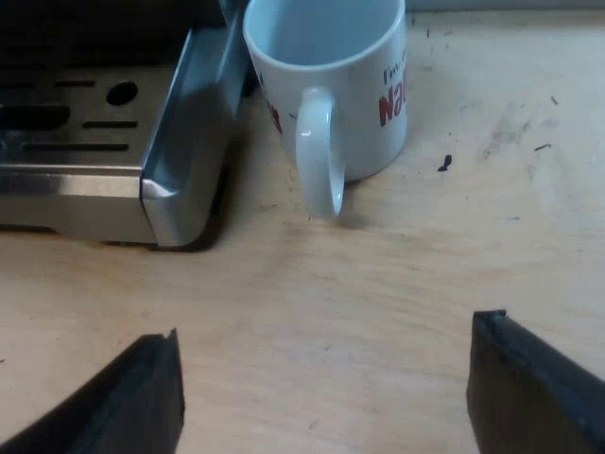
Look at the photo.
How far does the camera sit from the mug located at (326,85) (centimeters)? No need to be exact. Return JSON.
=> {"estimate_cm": 28}
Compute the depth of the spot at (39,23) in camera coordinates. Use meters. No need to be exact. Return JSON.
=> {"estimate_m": 0.39}
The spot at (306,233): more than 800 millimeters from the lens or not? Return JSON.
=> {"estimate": false}
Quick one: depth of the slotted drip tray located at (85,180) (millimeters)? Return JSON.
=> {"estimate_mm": 311}
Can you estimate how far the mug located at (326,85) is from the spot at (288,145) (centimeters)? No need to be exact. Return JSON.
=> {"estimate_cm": 6}
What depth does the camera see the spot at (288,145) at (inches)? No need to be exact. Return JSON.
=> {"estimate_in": 13}
